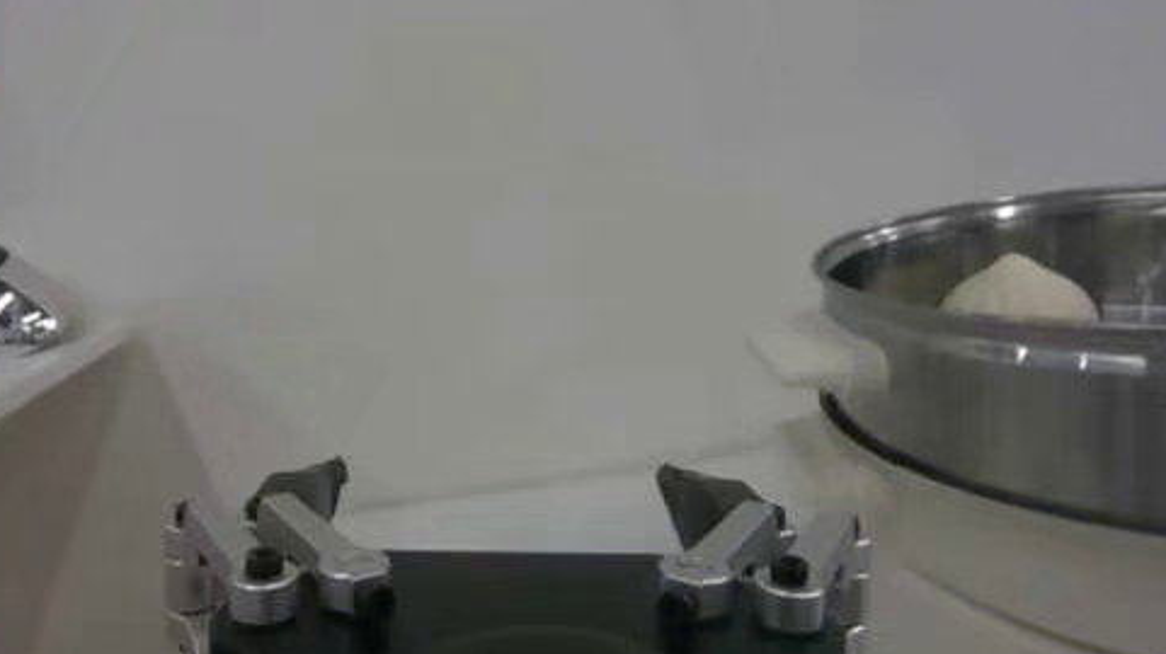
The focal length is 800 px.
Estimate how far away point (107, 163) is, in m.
0.670
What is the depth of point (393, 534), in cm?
67.5
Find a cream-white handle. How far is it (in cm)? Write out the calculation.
Pixel: (818, 357)
Opposite edges: (750, 341), (886, 360)
Size in the image = √((886 - 750)² + (360 - 341)²) = 137 px
Real size ≈ 6.4 cm
Distance = focal length · real size / size in the image = 800 · 6.4 / 137 = 37.4 cm
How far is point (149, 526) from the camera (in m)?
0.747
